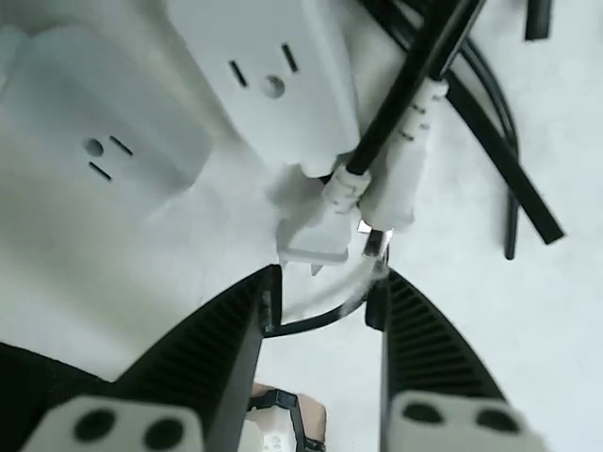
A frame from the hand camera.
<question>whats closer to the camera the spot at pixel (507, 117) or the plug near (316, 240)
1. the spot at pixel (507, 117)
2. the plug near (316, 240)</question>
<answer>1. the spot at pixel (507, 117)</answer>
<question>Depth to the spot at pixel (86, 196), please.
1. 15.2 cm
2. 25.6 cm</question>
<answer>1. 15.2 cm</answer>
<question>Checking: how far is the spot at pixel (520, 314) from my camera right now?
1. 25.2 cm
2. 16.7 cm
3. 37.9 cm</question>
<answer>2. 16.7 cm</answer>
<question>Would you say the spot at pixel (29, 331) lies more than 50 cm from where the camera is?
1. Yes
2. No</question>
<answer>2. No</answer>
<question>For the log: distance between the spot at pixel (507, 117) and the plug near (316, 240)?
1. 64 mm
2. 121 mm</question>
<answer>1. 64 mm</answer>
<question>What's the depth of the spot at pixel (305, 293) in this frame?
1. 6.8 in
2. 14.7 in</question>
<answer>1. 6.8 in</answer>
